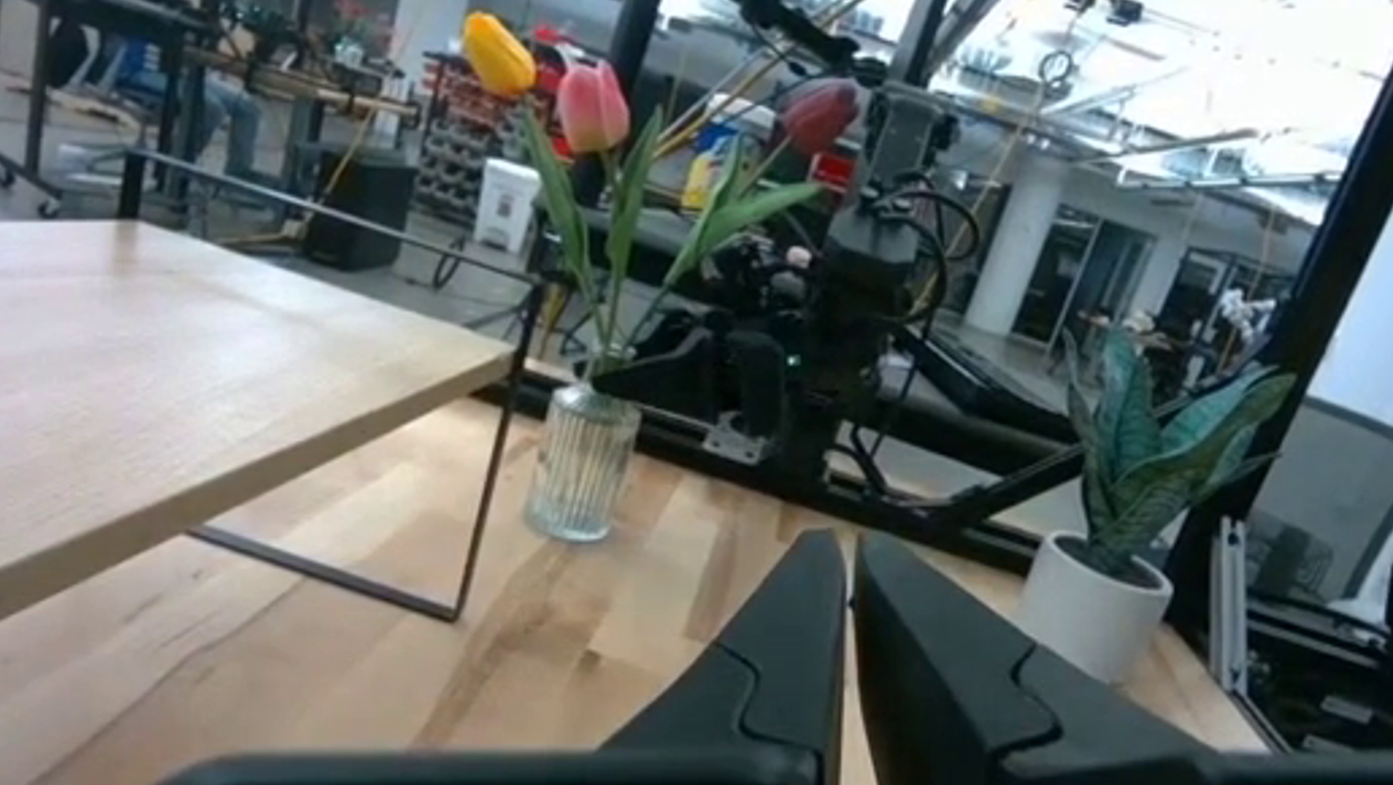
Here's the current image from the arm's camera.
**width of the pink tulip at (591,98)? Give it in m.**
Approx. 0.041 meters.

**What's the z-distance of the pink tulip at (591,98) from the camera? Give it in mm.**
Approx. 543 millimeters.

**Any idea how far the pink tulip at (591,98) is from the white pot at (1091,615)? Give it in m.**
Approx. 0.486 meters.

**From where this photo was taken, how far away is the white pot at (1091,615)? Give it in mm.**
Approx. 620 millimeters.

